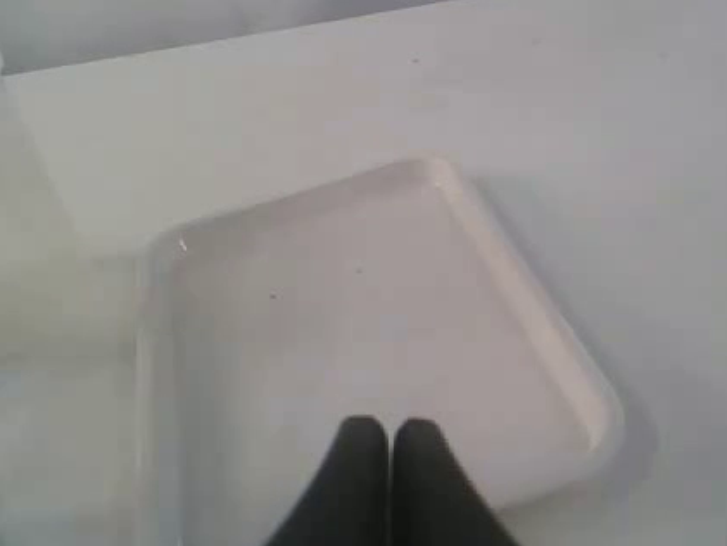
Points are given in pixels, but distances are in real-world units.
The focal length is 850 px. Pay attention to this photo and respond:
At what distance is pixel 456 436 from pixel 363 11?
0.44 m

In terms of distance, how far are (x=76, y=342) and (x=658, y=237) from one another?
11.74 inches

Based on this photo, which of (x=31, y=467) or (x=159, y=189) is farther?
(x=159, y=189)

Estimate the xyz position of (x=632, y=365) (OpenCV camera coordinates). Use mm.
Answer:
(115, 39, 361)

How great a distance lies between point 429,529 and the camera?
8.7cm

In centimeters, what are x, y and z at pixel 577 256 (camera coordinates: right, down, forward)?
(10.6, -0.8, 42.0)

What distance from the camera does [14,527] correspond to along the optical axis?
356mm

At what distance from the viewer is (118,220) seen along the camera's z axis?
0.52 metres

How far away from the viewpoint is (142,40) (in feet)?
2.25

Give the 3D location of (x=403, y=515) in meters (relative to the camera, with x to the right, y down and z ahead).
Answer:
(0.004, 0.027, 0.094)

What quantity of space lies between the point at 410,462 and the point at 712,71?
499mm

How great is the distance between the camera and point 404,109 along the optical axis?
22.04 inches

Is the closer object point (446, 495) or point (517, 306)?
point (446, 495)

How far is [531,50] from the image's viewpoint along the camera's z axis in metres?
0.59

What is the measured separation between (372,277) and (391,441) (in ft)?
1.08

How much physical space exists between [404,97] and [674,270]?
239 mm

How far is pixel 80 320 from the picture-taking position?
451 mm

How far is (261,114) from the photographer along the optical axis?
587mm

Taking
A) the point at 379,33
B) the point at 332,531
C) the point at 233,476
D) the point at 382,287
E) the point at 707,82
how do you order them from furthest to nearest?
the point at 379,33 > the point at 707,82 > the point at 382,287 > the point at 233,476 > the point at 332,531

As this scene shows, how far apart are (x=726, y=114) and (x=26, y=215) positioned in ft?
1.26

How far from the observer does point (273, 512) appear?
1.104ft

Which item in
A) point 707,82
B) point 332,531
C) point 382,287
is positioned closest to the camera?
point 332,531

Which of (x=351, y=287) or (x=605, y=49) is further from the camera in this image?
(x=605, y=49)
